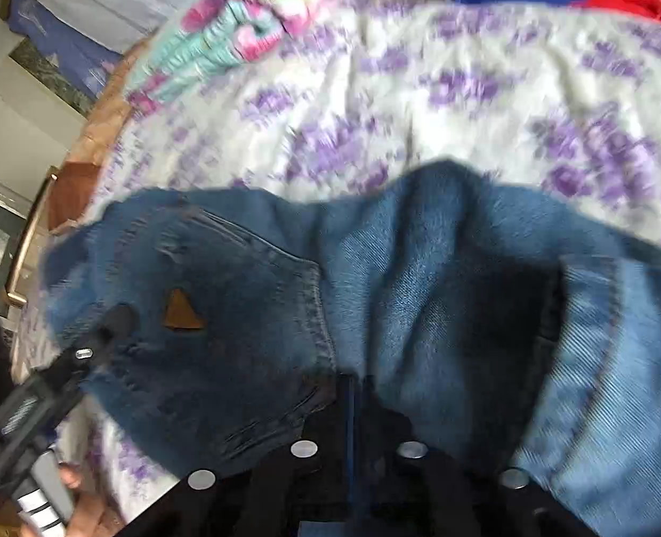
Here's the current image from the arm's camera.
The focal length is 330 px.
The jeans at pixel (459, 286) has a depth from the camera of 11 cm.
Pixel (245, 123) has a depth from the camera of 24 cm.
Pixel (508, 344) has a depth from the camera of 9 cm.
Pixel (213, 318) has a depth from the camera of 15 cm.
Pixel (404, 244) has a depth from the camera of 12 cm.
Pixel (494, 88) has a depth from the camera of 15 cm.
